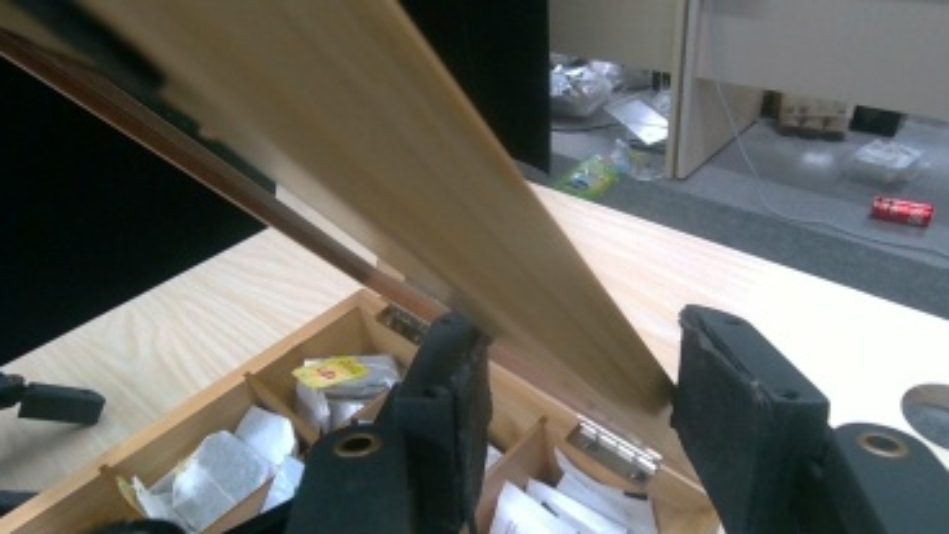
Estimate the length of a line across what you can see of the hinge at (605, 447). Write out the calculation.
Actual span ≈ 3.7 cm
Opposite edges: (574, 432), (654, 472)
Span in pixels = √((654 - 574)² + (472 - 432)²) = 89 px
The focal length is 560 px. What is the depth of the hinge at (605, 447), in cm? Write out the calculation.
Depth = focal length · actual span / span in pixels = 560 · 3.7 / 89 = 23.3 cm
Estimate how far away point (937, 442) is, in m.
0.311
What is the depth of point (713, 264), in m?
0.438
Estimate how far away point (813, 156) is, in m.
1.830
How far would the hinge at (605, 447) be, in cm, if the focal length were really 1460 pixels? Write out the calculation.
Depth = focal length · actual span / span in pixels = 1460 · 3.7 / 89 = 60.7 cm
